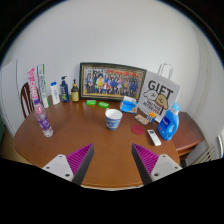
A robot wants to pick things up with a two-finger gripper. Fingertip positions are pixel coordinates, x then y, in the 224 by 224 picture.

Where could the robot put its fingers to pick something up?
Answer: [[146, 136], [157, 136]]

